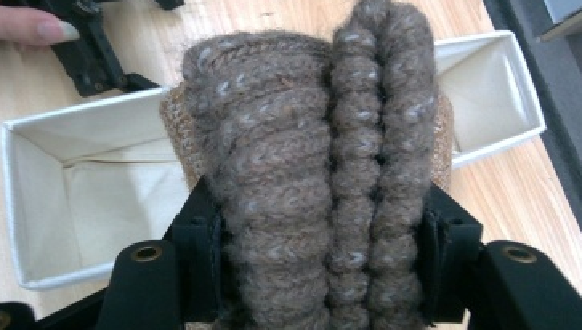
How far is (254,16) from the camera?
36.9 centimetres

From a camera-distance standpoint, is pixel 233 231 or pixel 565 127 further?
pixel 565 127

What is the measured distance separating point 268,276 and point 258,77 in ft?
0.140

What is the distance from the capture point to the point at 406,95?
0.076 metres

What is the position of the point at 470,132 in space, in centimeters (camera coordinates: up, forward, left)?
(3.4, 37.0, -18.8)

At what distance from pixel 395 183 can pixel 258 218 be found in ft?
0.100

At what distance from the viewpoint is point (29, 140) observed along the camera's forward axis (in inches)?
8.50

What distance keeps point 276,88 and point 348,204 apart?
3.0cm

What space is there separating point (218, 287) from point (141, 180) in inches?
9.61

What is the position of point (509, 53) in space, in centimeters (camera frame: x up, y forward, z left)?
(10.1, 32.0, -19.7)

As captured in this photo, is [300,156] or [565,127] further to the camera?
[565,127]

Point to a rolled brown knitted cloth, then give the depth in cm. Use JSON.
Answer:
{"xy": [319, 138], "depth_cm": 7.8}

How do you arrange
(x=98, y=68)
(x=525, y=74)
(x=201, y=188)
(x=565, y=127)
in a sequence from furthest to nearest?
(x=565, y=127)
(x=525, y=74)
(x=98, y=68)
(x=201, y=188)

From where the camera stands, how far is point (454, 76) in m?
0.373

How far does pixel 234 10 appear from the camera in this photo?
36.5 centimetres

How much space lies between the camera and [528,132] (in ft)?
0.976

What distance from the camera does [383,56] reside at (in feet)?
0.257

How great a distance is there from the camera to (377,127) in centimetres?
7.9
